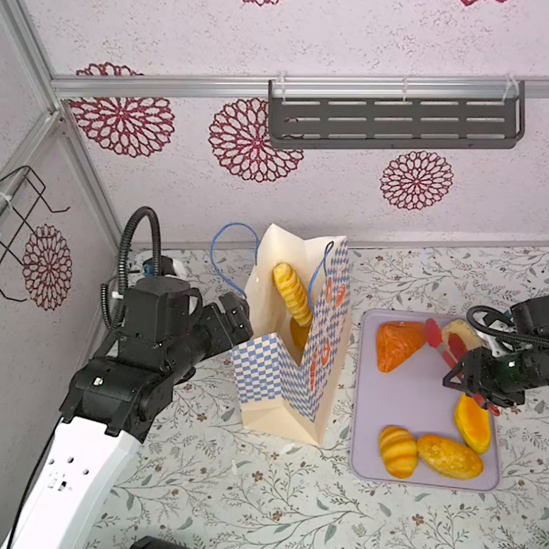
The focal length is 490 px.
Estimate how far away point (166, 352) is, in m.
0.529
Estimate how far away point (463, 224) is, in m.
1.252
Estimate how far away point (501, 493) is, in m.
0.858
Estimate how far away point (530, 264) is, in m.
1.205
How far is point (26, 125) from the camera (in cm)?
90.7
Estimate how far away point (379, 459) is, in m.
0.880
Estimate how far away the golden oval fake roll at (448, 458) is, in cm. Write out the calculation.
Opposite edges: (416, 444), (481, 473)
Actual size ≈ 11.7 cm
Apparent size = sqrt((481 - 416)^2 + (473 - 444)^2) = 71 px
Depth = focal length * actual size / apparent size = 490 * 11.7 / 71 = 80.7 cm
